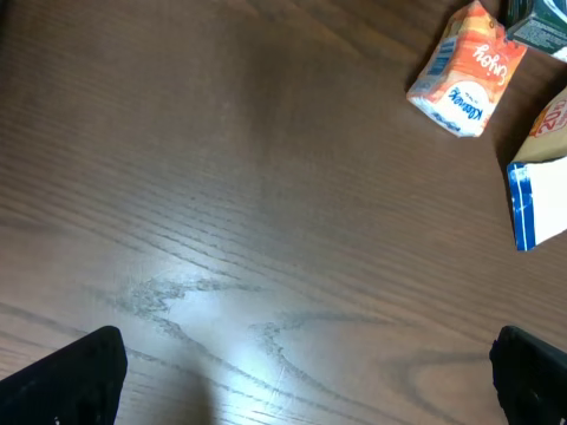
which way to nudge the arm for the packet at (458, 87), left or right right
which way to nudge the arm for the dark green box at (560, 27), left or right right
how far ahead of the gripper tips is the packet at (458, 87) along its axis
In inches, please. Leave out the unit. 7.2
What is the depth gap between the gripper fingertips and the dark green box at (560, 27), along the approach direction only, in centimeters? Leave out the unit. 19.4
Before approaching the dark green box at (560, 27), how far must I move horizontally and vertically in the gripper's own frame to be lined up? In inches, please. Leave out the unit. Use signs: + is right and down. (6.3, -2.8)
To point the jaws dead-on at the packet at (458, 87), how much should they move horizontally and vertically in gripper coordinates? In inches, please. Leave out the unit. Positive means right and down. (3.9, -1.4)
